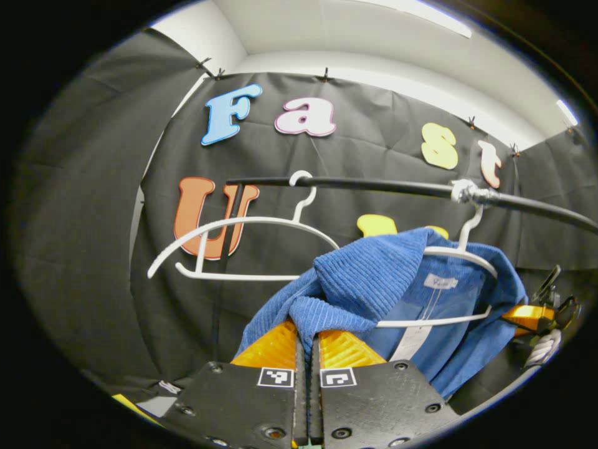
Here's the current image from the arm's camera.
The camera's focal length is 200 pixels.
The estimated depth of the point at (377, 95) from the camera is 61 cm.
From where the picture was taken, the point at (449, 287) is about 17 cm away.
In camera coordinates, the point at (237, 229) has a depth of 57 cm.
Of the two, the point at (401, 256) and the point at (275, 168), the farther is the point at (275, 168).
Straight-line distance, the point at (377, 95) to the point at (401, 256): 83 cm.
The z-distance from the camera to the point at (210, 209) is 61 cm.
